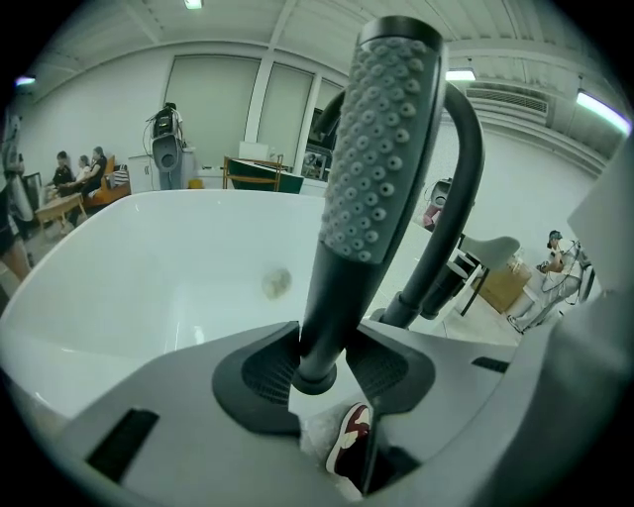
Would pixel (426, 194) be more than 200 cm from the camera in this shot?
Yes.
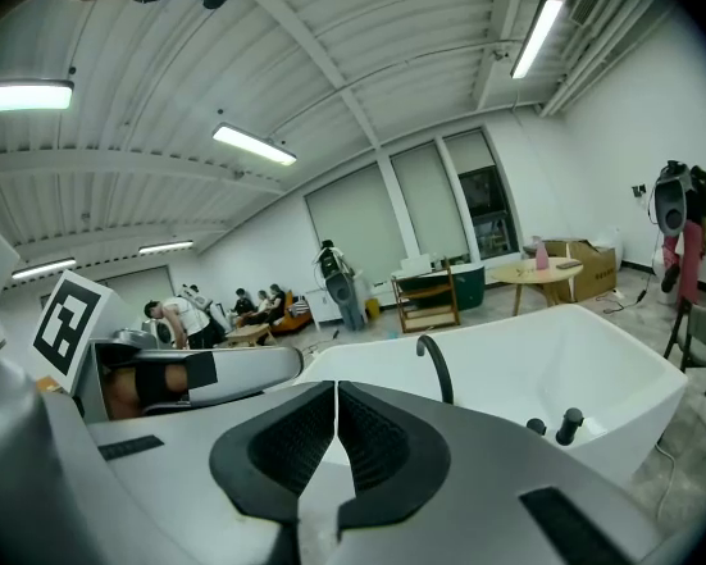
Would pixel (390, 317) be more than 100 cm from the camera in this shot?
Yes.
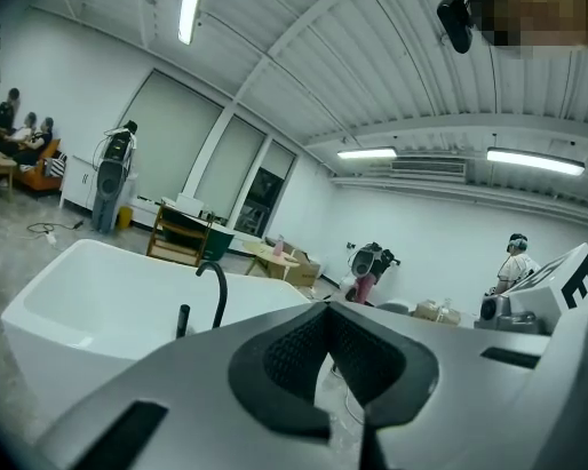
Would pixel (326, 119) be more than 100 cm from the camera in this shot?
Yes.
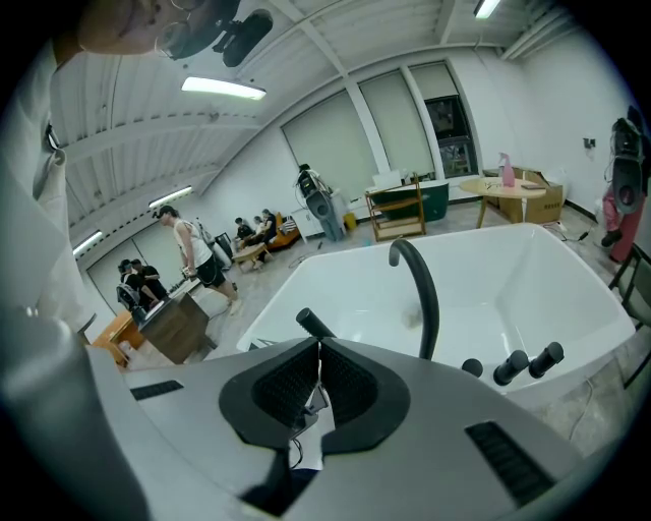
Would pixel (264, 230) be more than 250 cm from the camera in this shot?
Yes.
